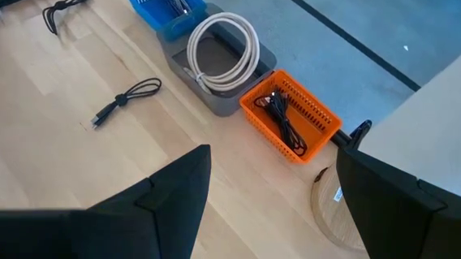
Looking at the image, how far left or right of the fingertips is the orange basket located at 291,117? 65 millimeters right
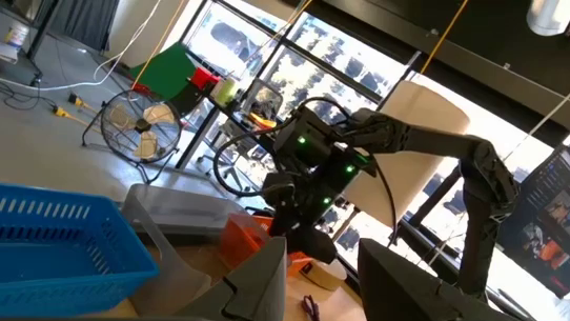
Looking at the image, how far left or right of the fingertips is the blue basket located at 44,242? 245 millimeters left
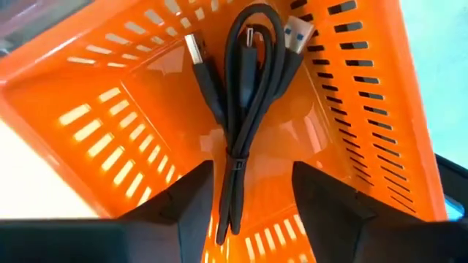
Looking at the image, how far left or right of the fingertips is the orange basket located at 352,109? 49 millimeters right
